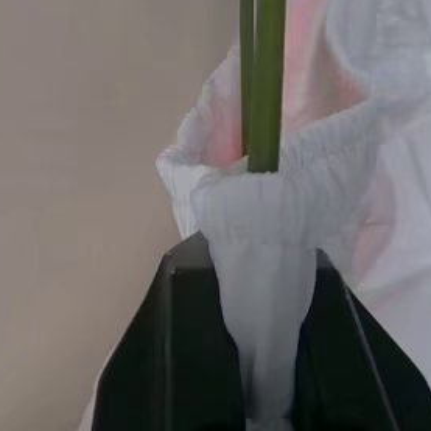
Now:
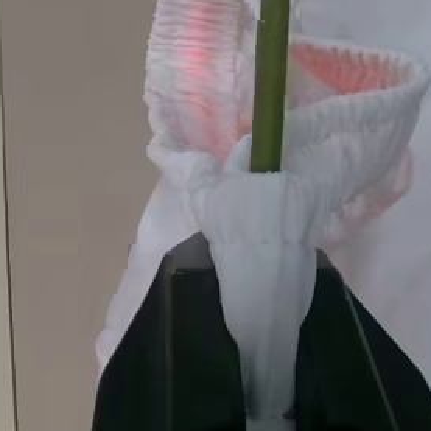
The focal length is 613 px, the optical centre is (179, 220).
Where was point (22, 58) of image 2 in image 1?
out of view
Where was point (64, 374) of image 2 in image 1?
out of view
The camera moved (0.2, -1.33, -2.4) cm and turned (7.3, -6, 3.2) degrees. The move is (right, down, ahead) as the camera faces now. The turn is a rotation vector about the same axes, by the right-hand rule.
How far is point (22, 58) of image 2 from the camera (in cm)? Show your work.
Same point in image 1: out of view, so can't triangulate
Estimated depth ≈ 38.6 cm
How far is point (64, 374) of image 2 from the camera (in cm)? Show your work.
Same point in image 1: out of view, so can't triangulate
Estimated depth ≈ 27.0 cm
